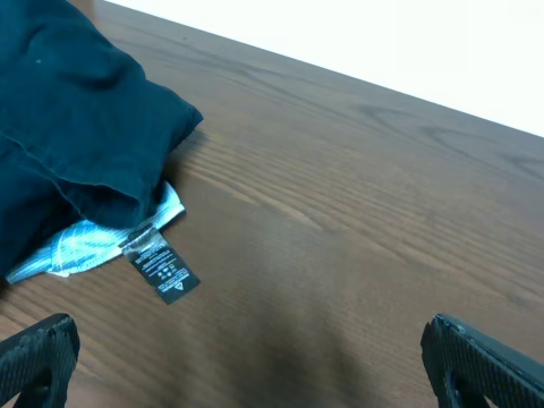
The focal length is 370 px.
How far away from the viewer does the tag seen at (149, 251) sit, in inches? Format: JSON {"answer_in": 10.9}
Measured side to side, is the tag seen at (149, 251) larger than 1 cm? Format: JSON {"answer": true}
